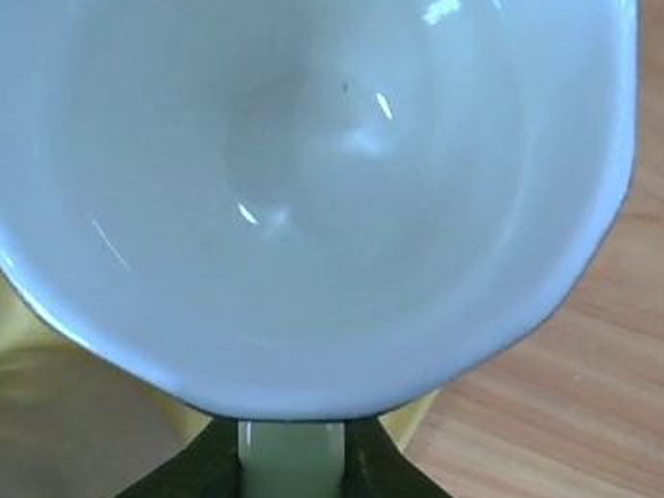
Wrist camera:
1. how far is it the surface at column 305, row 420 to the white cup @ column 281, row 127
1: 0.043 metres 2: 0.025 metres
1
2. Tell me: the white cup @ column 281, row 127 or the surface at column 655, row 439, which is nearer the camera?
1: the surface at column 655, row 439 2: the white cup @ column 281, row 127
2
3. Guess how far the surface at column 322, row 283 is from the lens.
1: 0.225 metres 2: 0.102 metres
2
